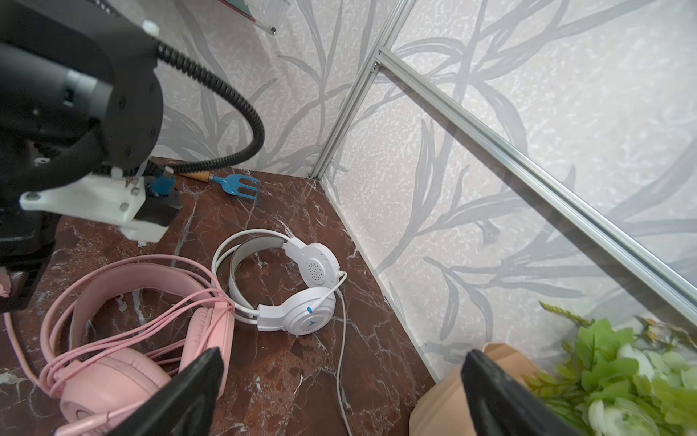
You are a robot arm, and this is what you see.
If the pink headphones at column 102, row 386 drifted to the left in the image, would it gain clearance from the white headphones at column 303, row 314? yes
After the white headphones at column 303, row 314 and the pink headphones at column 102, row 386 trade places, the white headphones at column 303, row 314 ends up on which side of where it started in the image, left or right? left
